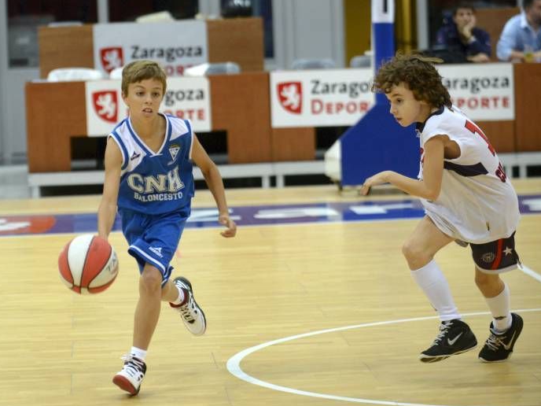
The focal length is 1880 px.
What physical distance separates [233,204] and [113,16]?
574 inches

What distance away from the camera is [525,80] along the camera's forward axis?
917 inches

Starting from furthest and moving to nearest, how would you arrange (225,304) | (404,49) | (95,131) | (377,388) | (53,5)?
(53,5) → (404,49) → (95,131) → (225,304) → (377,388)

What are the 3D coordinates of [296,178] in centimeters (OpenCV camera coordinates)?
(36, -33, 2539)

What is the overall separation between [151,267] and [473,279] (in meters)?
4.70

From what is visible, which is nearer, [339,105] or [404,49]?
[339,105]

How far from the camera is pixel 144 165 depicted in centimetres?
841

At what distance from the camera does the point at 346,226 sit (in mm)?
17240

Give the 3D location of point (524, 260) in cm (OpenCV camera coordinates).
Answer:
(182, 42, 1355)

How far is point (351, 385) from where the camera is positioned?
7932 mm

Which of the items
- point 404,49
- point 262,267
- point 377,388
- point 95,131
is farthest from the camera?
point 404,49

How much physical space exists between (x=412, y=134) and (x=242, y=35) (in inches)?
258

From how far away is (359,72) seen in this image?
75.8ft

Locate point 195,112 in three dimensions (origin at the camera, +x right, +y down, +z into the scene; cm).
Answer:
(-92, -112, 2314)

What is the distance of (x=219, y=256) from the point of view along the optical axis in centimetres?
1471

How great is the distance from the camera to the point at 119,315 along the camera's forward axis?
11.0 m

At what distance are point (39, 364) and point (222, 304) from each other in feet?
8.52

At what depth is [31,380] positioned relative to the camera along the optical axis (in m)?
8.37

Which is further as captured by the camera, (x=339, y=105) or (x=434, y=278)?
(x=339, y=105)

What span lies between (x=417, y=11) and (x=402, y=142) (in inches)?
578

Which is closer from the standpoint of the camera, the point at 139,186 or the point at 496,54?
the point at 139,186

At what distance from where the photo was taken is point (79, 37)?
2656 cm

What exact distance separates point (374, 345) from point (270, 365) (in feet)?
2.74
